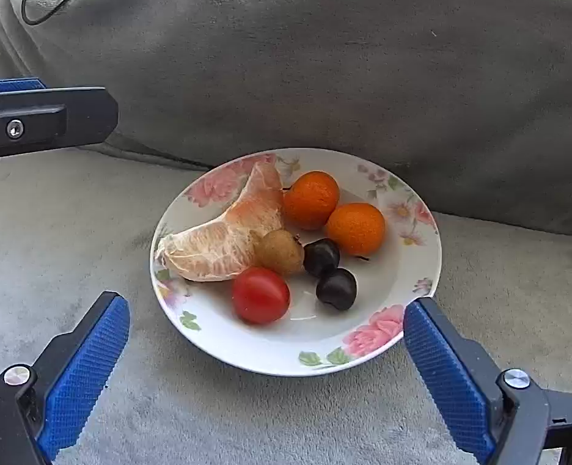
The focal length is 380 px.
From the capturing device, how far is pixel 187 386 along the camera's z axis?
19.3 cm

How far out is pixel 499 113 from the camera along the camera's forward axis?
0.676 ft

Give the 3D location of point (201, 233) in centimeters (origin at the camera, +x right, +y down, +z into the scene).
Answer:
(-4.9, 0.1, 21.3)

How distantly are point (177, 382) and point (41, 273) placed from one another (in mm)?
147

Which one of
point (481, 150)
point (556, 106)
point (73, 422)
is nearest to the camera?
point (73, 422)

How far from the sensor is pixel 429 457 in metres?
0.158

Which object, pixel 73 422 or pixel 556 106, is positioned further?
pixel 556 106

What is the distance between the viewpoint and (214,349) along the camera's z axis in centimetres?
17.7

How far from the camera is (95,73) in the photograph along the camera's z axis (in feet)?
0.897

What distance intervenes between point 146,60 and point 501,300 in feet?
0.987

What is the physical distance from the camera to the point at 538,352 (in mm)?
189

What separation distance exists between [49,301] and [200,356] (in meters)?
0.123

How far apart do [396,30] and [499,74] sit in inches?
2.72

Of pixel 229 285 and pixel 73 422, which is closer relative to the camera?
pixel 73 422

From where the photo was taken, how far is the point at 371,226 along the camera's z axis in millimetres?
229

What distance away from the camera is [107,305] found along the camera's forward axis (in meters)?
0.098

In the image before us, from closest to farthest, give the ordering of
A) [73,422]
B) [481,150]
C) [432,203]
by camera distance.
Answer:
[73,422], [481,150], [432,203]

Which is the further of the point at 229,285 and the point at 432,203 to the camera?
the point at 432,203

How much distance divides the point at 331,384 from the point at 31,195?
323 millimetres

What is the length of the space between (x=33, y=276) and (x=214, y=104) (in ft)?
0.643

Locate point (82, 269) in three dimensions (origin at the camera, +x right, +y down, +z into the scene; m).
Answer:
(-0.150, 0.030, 0.250)

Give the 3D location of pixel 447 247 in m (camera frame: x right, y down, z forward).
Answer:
(0.116, 0.012, 0.255)

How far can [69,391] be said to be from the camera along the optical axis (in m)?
0.069
